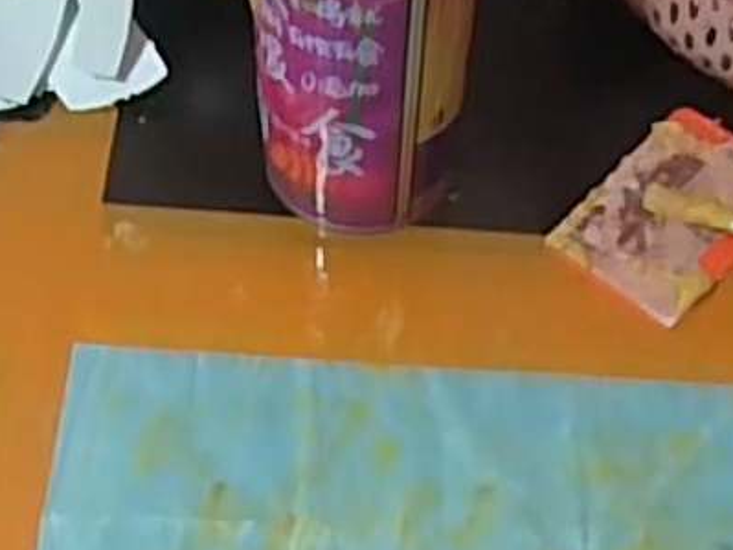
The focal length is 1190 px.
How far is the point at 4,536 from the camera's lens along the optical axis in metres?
0.328

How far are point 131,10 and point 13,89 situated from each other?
52 mm

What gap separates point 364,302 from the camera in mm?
377

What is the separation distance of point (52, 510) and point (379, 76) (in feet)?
0.499

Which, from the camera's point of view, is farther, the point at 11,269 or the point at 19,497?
the point at 11,269

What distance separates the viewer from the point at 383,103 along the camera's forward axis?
1.117 feet

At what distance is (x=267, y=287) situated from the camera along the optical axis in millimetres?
380

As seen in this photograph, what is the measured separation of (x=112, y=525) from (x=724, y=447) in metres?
0.176

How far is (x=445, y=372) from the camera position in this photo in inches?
14.33

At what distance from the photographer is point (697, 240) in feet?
1.270

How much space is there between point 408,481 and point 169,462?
0.226 ft

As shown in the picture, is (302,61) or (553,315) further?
(553,315)

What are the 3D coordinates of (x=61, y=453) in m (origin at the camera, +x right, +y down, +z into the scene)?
(-0.088, 0.052, 0.344)

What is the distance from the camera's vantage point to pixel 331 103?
34.1cm

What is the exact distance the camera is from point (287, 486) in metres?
0.340

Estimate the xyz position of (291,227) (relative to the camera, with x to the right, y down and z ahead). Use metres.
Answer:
(-0.025, -0.016, 0.394)

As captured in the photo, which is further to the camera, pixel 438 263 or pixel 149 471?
pixel 438 263

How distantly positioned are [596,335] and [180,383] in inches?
5.03

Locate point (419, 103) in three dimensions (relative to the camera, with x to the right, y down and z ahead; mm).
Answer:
(15, -50, 348)

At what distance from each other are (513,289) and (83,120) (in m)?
0.161

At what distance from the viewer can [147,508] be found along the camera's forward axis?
33.4 cm
